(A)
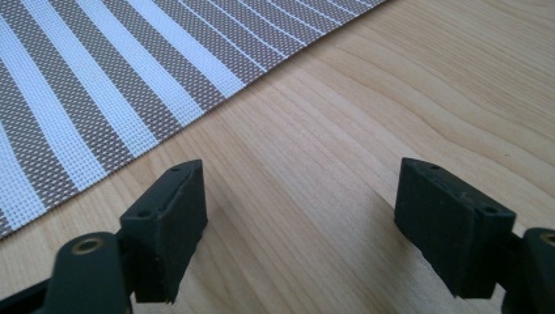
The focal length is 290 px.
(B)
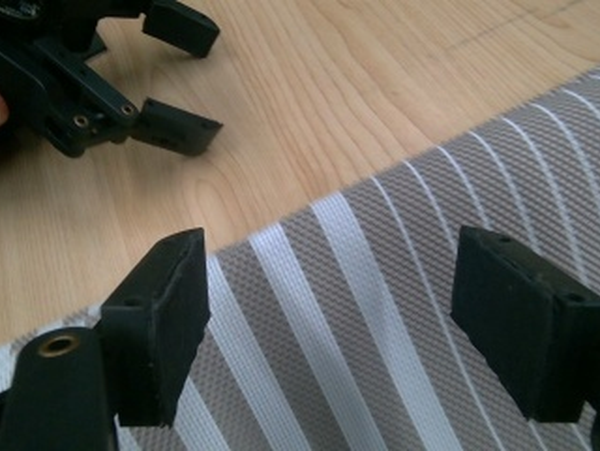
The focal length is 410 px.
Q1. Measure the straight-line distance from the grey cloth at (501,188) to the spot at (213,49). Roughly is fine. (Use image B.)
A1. It comes to 20 cm.

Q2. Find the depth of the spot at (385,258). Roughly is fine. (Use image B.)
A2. Depth: 15 cm.

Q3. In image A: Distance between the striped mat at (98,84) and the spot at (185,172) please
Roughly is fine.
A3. I'd say 10 cm.

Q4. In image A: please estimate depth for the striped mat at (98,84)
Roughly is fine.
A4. Around 15 cm.

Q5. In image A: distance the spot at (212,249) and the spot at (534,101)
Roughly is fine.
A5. Around 17 cm.

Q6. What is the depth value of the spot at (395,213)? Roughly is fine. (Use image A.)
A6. That's 11 cm.

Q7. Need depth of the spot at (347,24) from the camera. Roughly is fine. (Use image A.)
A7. Somewhere near 17 cm.

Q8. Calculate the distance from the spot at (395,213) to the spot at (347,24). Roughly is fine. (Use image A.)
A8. It comes to 12 cm.

